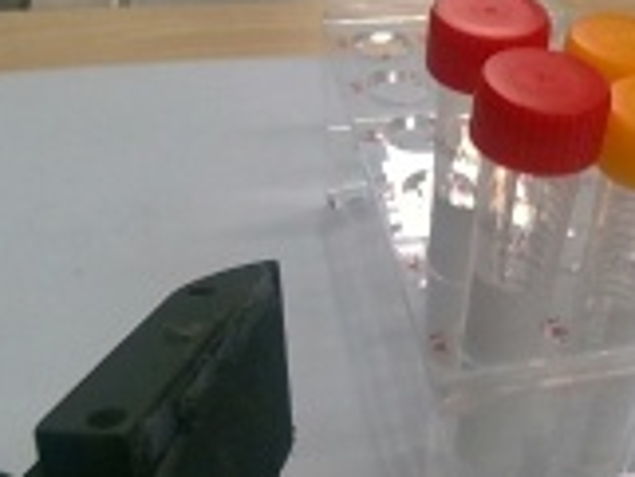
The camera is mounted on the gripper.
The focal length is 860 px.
Question: I'd like the distance from the camera to the spot at pixel 518,297.
Answer: It's roughly 151 mm from the lens.

Question: I'd like the distance from the camera to the spot at pixel 629,136.
Answer: It's roughly 131 mm from the lens.

Question: I'd like the distance from the camera to the spot at pixel 203,37.
Answer: It's roughly 454 mm from the lens.

Question: I'd like the distance from the camera to the spot at pixel 625,340.
Answer: It's roughly 159 mm from the lens.

Question: I'd like the distance from the camera to the spot at pixel 136,368.
Answer: It's roughly 78 mm from the lens.

Question: I'd like the distance from the camera to the spot at pixel 266,179.
Answer: It's roughly 327 mm from the lens.

Question: Could you estimate how far the spot at pixel 45,258 is from the camera?
Answer: It's roughly 297 mm from the lens.

Question: How far does the spot at pixel 629,136 sit from the spot at pixel 625,340?
Answer: ~48 mm

